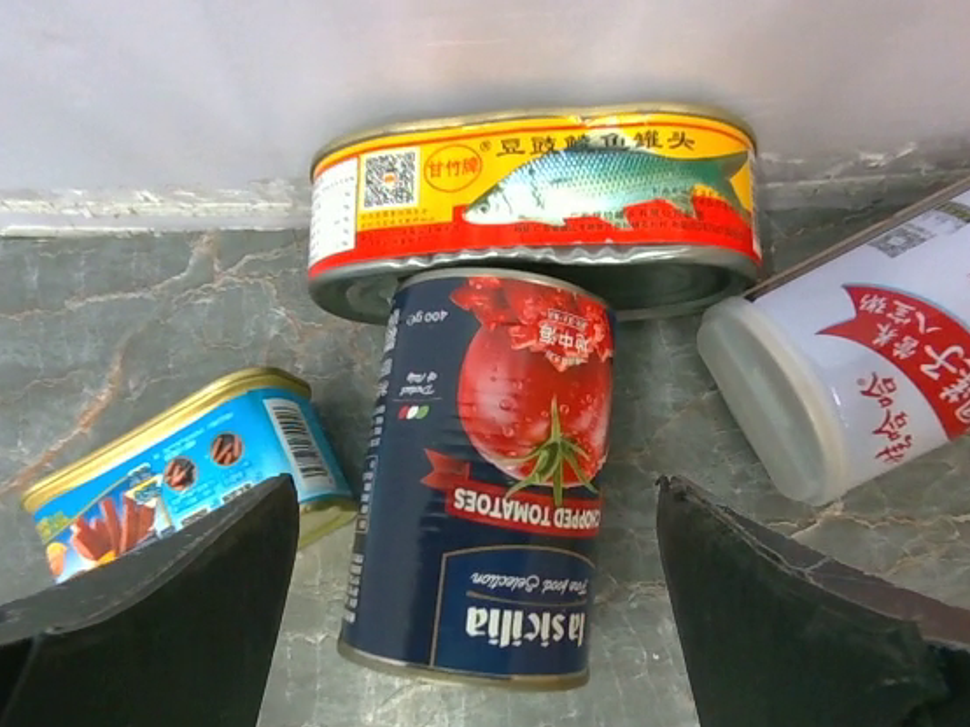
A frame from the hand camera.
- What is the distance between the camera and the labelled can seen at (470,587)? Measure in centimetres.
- 17.1 cm
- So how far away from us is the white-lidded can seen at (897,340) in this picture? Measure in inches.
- 6.7 in
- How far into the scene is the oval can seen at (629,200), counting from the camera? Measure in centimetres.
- 18.8 cm
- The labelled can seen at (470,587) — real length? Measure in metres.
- 0.106 m
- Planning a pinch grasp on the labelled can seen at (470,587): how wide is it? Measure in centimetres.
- 6.5 cm
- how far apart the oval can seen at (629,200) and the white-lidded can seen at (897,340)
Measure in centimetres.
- 7.8 cm
